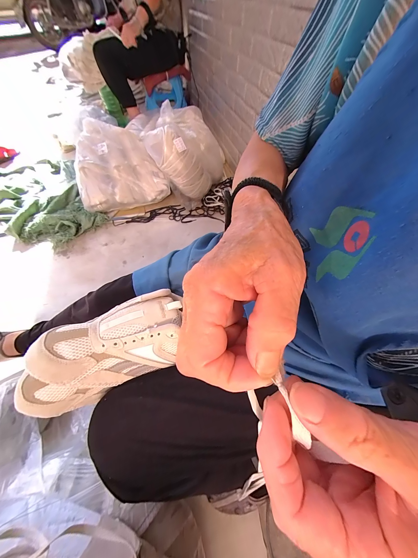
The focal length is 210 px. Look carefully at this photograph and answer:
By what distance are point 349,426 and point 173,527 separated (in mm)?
426

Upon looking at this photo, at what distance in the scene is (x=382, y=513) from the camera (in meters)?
0.08

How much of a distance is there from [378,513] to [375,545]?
0.033 ft

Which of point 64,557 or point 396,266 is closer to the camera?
point 396,266

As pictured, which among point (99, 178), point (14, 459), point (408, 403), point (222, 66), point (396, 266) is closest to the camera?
point (396, 266)

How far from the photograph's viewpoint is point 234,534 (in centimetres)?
44.0

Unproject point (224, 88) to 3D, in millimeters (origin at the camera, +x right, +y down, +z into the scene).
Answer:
(81, -1024, 1121)

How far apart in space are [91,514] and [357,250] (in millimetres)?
478

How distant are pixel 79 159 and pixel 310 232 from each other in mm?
1133

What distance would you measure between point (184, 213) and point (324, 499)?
3.440ft

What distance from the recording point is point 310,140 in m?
0.24

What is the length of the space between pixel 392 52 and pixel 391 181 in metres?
0.08

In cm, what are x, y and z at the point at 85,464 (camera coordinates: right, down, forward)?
(-23.8, 35.6, 40.2)

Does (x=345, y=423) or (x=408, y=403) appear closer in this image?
(x=345, y=423)

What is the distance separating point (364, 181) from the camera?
0.16 meters

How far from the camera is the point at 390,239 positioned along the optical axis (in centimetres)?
13.6

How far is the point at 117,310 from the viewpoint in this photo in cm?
29.9

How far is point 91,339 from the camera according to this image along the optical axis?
0.888 ft

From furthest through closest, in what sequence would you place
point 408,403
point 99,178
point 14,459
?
point 99,178
point 14,459
point 408,403

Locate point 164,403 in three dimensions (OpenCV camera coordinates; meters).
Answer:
(-0.054, 0.150, 0.252)

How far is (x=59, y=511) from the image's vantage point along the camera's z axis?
303 millimetres

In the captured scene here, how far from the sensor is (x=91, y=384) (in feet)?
0.88

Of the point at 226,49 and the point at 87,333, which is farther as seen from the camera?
the point at 226,49
